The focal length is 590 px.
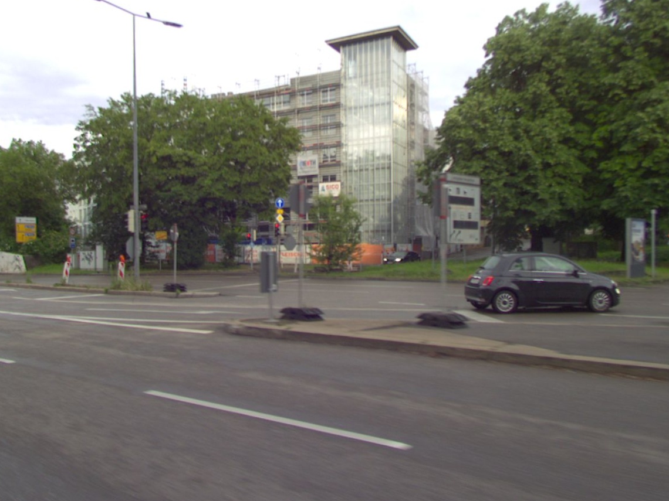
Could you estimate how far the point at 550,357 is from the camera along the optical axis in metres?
7.34

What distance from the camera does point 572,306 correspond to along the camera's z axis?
14852 mm

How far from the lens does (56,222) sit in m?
60.3

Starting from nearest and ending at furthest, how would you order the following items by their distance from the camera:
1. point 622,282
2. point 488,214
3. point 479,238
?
point 622,282
point 479,238
point 488,214

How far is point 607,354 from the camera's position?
7.53 metres

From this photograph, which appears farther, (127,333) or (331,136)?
(331,136)

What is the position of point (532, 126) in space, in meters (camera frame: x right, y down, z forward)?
(11.52, -7.12, 36.57)

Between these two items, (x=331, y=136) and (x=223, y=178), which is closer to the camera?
(x=223, y=178)

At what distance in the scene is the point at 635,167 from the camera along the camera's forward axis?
34.3 meters

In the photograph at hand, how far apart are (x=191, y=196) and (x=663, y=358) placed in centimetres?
3964

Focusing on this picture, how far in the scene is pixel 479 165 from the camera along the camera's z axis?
35905mm

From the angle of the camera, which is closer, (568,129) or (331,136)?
(568,129)

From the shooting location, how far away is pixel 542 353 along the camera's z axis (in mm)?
7625

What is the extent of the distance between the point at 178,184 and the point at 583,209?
91.2 feet

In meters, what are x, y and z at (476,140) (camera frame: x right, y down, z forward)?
(8.25, -6.29, 36.08)

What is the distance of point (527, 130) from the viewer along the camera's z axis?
1442 inches

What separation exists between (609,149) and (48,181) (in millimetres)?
49675

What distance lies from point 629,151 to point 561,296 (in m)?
22.7

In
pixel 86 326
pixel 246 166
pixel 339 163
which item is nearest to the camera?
pixel 86 326

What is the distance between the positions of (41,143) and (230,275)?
36.7 m

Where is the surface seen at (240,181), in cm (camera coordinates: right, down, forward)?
(-730, -518, 4487)

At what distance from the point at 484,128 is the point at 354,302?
820 inches

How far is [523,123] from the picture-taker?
3661cm
